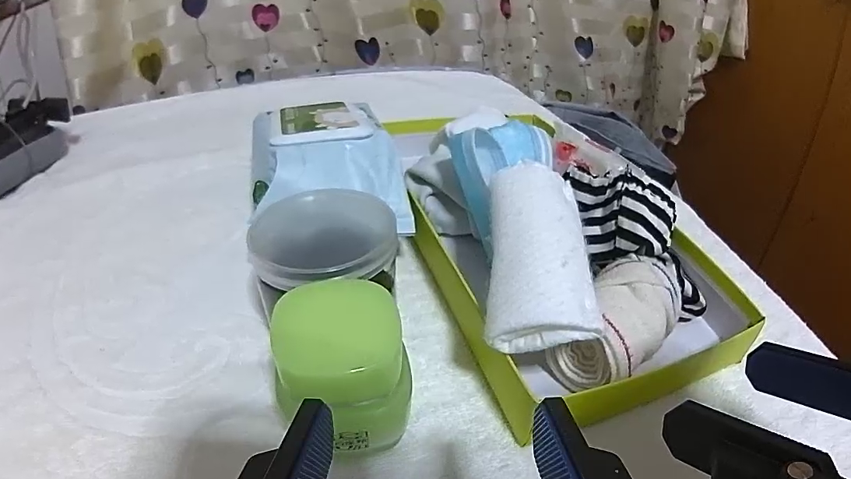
Looking at the picture, what's the actual width of the white towel at pixel x=541, y=294? I need it in centimetres. Reply in plain English. -> Measured across, the white towel at pixel x=541, y=294 comes to 4.1 centimeters.
Ranking the blue face mask at pixel x=480, y=154 and the lime-green box by distance from the camera, which comes out farther? Reply in plain English. -> Comparing the lime-green box and the blue face mask at pixel x=480, y=154, the more distant object is the blue face mask.
